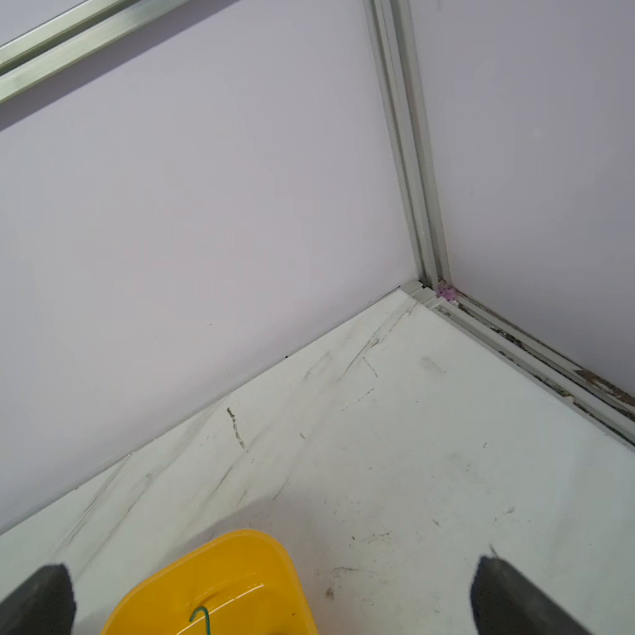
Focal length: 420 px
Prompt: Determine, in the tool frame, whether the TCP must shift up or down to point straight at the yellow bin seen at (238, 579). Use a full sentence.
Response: For pointing at the yellow bin seen at (238, 579), the required vertical shift in the tool frame is down.

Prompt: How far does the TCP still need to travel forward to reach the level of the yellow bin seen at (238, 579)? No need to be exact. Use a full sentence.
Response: To be level with the yellow bin seen at (238, 579), the gripper must still advance 17 centimetres.

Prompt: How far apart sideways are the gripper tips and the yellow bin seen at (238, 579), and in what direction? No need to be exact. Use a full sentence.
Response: Taken left-right from the claw, the yellow bin seen at (238, 579) is located 2 centimetres to the left.

